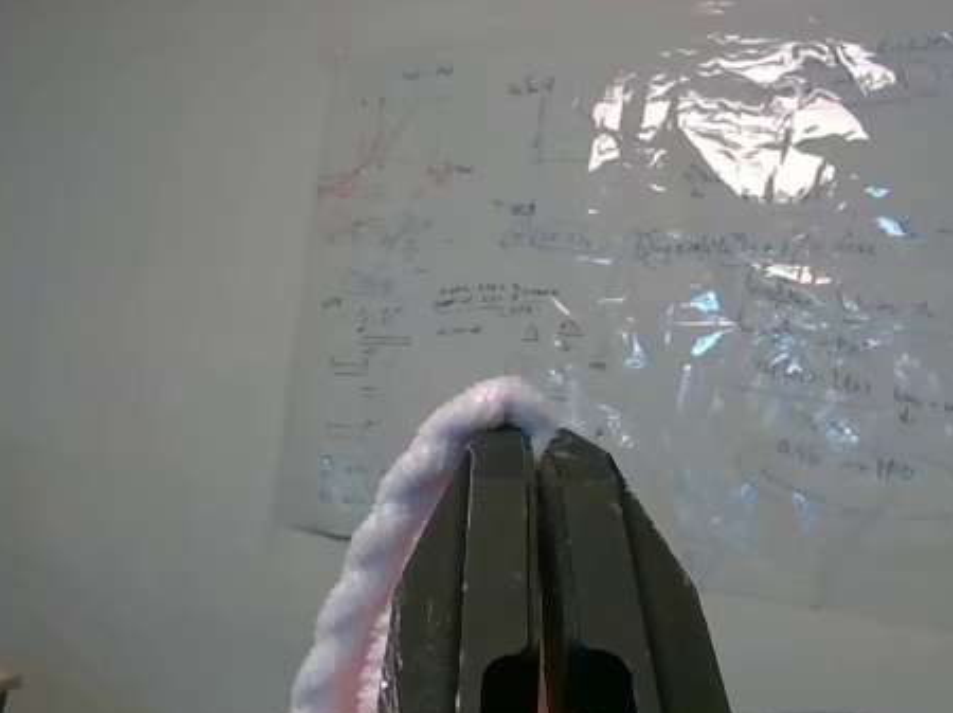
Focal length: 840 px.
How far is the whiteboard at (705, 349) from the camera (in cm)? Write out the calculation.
Physical span ≈ 81.6 cm
Opposite edges: (705, 5), (705, 584)
Apparent span = 584 - 5 = 579 px
Depth = focal length · physical span / apparent span = 840 · 81.6 / 579 = 118.4 cm
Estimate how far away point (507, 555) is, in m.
0.091
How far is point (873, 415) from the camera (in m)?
1.039
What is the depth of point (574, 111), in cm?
126.2
